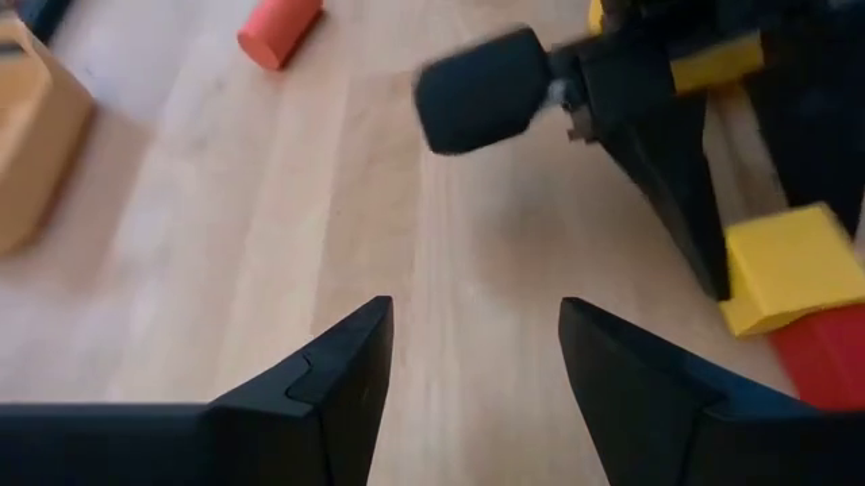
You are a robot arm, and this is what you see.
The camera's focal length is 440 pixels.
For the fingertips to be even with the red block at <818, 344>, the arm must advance 1.5 centimetres.
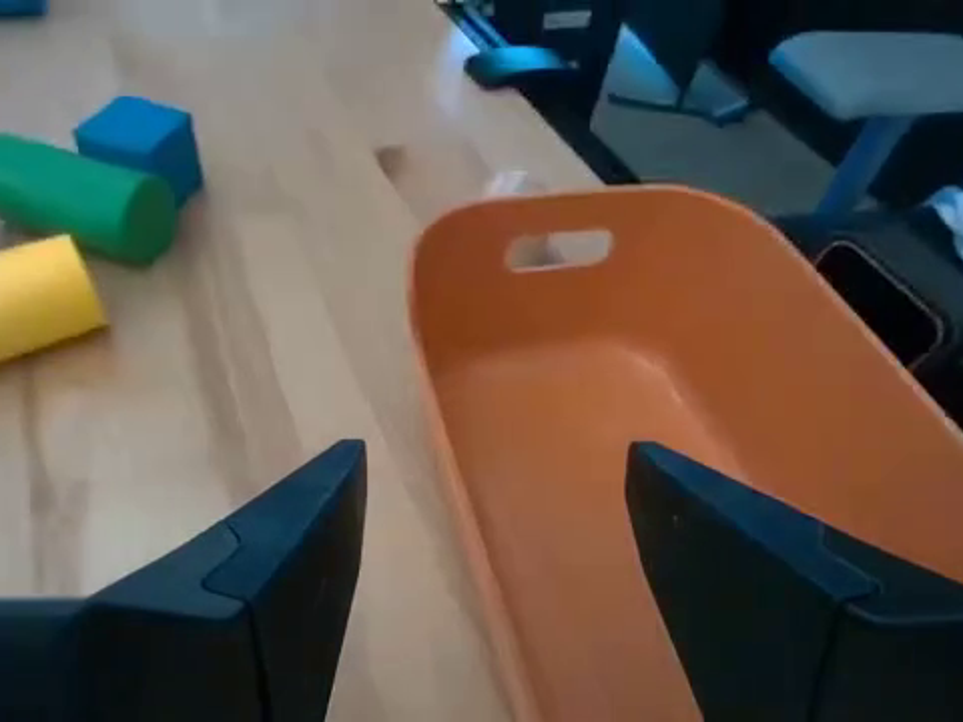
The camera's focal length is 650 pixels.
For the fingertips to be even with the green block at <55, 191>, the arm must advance 11.7 centimetres.
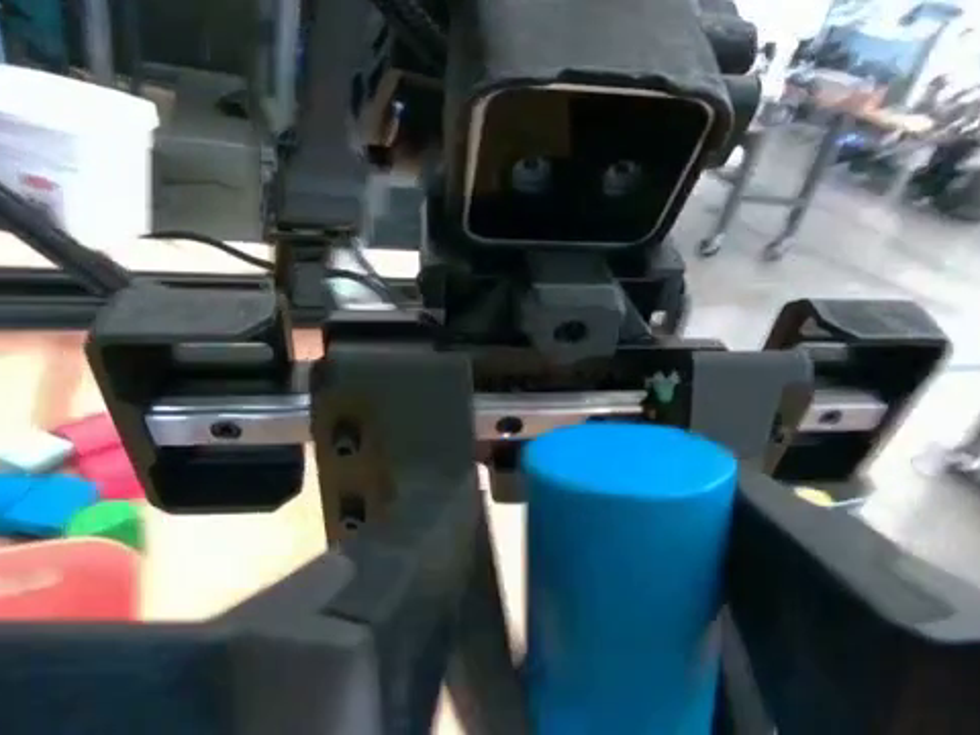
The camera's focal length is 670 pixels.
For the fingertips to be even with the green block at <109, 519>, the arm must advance 20.7 centimetres.
